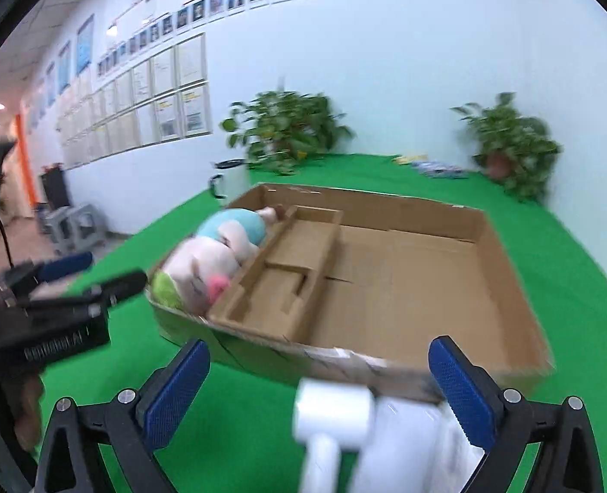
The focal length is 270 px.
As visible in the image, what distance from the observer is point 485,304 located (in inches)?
11.57

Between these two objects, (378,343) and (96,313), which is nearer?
(96,313)

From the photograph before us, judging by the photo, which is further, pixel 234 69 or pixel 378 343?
pixel 234 69

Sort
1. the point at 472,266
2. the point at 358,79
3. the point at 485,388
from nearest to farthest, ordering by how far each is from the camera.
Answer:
the point at 485,388 → the point at 472,266 → the point at 358,79

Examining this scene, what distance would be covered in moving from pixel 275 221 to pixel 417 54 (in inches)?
37.16

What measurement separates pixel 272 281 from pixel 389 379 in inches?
7.17

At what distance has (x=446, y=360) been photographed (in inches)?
3.33

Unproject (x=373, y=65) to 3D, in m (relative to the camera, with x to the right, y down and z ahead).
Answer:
(0.272, -0.740, 0.868)

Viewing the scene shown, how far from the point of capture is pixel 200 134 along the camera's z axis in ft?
4.442

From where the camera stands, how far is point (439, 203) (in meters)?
0.415

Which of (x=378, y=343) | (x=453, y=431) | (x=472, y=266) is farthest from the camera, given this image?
(x=472, y=266)

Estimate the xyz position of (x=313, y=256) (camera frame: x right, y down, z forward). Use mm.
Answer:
(13, 13, 344)

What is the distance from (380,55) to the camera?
0.834 metres

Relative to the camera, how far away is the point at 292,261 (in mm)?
339

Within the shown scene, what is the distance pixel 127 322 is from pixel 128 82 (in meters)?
1.973

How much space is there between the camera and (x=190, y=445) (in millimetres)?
176

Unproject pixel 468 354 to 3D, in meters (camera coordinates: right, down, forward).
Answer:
(0.180, 0.116, 0.232)

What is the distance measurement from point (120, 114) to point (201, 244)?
2.076m

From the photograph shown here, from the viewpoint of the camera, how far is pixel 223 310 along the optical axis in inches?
9.98

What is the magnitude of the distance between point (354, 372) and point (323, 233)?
237 mm

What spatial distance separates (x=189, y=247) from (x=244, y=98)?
1.146 metres

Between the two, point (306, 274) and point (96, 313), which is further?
point (306, 274)

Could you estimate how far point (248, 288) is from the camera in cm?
30.3
